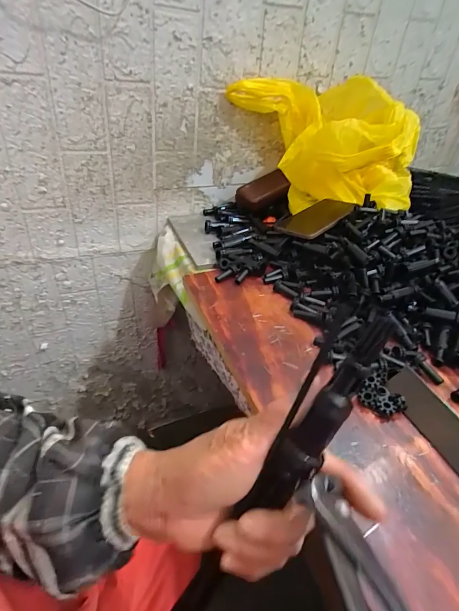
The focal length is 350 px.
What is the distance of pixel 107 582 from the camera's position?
37.3cm

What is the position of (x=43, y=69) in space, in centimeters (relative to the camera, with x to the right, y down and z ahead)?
(-27.6, -35.0, 51.7)

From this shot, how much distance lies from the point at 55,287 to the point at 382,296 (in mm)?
623

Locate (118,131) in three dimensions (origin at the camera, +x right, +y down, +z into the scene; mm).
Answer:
(-190, -298, 596)

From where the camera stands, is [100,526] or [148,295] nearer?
[100,526]

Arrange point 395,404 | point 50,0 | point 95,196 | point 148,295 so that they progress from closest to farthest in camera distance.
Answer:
1. point 395,404
2. point 50,0
3. point 95,196
4. point 148,295

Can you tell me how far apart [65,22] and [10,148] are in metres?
0.20

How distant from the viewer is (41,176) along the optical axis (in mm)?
597

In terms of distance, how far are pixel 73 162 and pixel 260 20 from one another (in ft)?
1.26

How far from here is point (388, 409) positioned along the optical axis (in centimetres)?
36.0

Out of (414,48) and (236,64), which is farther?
(414,48)

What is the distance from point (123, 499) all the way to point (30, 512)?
0.05 m

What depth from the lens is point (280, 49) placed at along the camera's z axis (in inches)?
23.71

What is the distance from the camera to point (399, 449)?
1.108 ft

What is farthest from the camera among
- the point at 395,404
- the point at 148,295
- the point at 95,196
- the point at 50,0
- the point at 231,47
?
the point at 148,295

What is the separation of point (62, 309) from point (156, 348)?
27.3 cm

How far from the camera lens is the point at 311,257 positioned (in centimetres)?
55.7

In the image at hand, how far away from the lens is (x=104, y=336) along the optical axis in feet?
2.81

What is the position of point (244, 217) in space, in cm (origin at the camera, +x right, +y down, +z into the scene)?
(3.0, -17.6, 70.2)

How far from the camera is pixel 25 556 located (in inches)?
8.28

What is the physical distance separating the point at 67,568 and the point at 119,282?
621 mm

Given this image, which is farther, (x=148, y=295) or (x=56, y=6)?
(x=148, y=295)

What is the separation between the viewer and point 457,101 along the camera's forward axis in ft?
2.74
